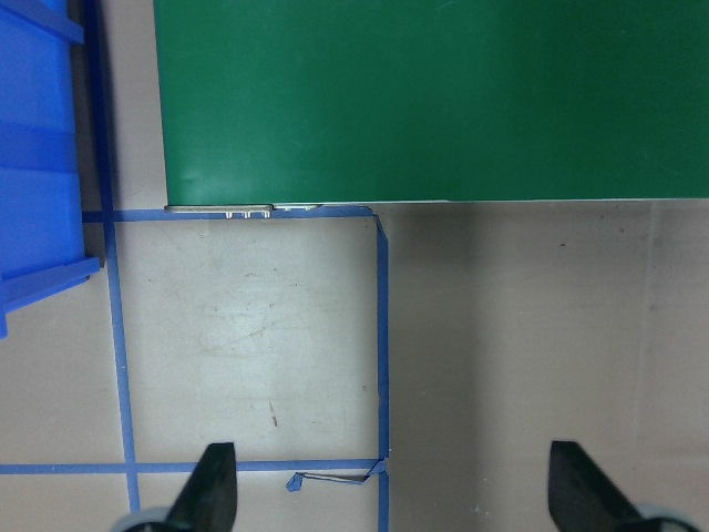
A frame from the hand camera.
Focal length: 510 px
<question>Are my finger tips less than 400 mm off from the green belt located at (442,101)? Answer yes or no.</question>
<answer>yes</answer>
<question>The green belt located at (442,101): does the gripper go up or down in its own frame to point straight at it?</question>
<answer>up</answer>
